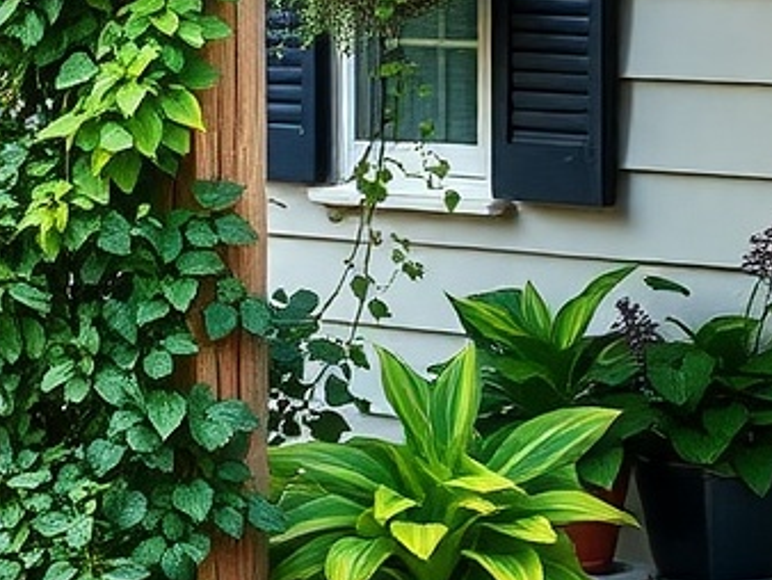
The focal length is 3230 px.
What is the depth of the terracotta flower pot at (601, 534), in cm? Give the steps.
Endpoints: (620, 474), (602, 574)
Actual span: about 18.6 cm
Apparent span = sqrt((620 - 602)^2 + (574 - 474)^2) = 102 px
Distance from the camera = focal length * actual span / apparent span = 3230 * 18.6 / 102 = 589.0 cm
